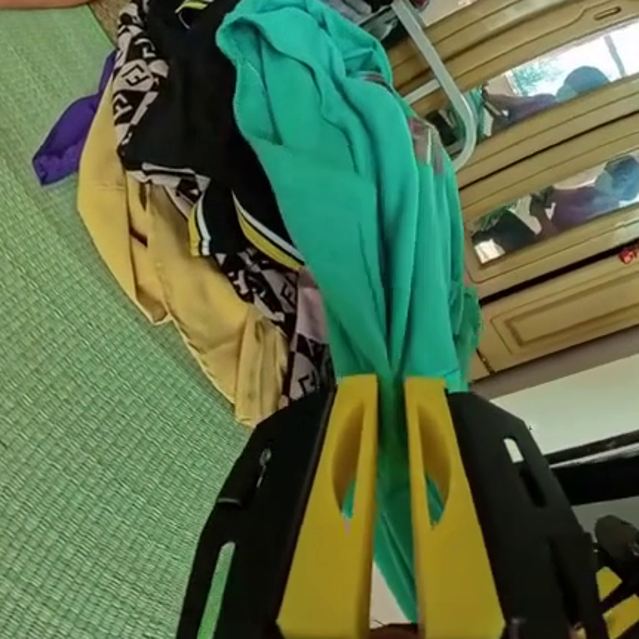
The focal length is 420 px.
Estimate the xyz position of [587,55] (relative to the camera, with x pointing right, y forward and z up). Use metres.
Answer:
(0.738, 0.952, 0.831)

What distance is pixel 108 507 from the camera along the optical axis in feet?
0.859

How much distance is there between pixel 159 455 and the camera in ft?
1.016

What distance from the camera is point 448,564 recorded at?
62 mm

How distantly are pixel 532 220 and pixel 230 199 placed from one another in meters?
1.207

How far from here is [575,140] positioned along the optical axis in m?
1.078

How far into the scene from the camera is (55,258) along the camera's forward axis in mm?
310

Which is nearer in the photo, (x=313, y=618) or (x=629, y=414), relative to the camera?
(x=313, y=618)

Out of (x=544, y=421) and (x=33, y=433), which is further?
(x=544, y=421)

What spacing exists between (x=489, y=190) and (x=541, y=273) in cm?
33.1

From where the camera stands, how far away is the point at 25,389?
0.256 m

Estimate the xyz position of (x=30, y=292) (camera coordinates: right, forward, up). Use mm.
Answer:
(-223, 285, 29)

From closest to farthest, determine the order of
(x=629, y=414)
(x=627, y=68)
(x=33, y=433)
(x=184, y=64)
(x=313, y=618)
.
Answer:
(x=313, y=618) → (x=33, y=433) → (x=184, y=64) → (x=627, y=68) → (x=629, y=414)

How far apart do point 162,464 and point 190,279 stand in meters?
0.158

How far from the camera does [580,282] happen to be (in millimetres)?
1233

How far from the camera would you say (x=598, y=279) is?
120.7cm

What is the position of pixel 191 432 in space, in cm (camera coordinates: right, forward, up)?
(-11.1, 34.2, -9.2)

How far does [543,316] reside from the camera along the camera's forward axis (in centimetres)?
137.0

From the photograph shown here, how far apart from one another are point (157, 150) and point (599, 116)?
126.4 cm

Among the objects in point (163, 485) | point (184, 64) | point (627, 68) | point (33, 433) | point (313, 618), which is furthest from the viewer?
point (627, 68)

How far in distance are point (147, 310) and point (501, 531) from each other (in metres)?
0.343

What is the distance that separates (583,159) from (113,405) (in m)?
1.370

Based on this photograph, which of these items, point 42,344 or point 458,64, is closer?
point 42,344
